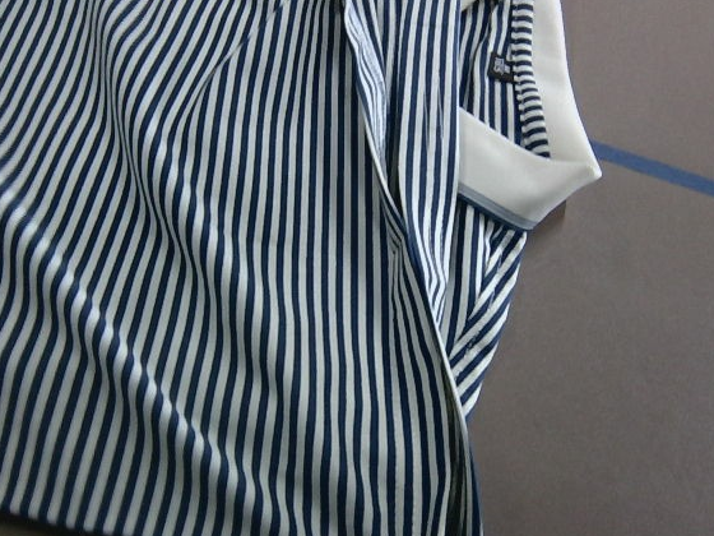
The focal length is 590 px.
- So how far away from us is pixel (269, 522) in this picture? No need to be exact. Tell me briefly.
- Relative to the camera, pixel (269, 522) sits at a depth of 0.19 m.
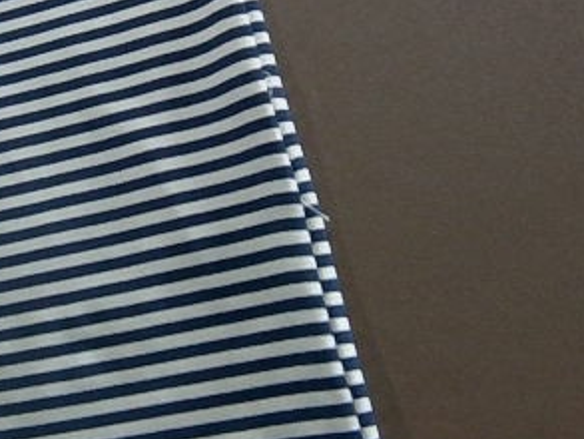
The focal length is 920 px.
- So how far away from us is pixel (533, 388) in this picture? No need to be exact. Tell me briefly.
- Relative to the camera, pixel (533, 388) sits at a depth of 0.22 m.
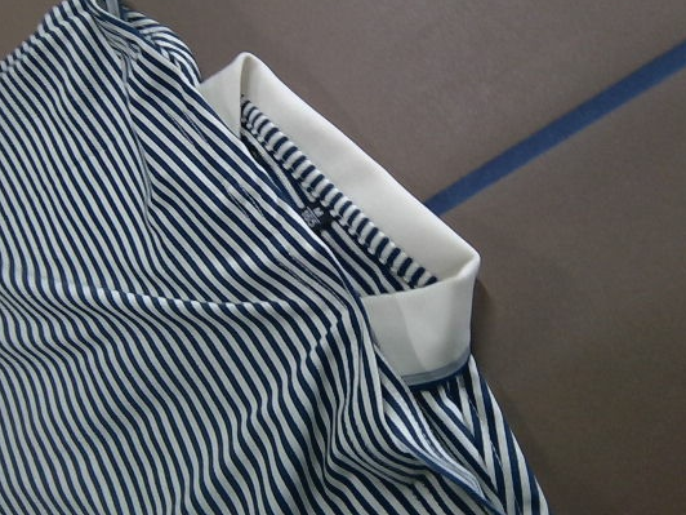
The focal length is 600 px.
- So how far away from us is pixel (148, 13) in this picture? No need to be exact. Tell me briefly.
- Relative to the camera, pixel (148, 13) sits at a depth of 0.34 m.
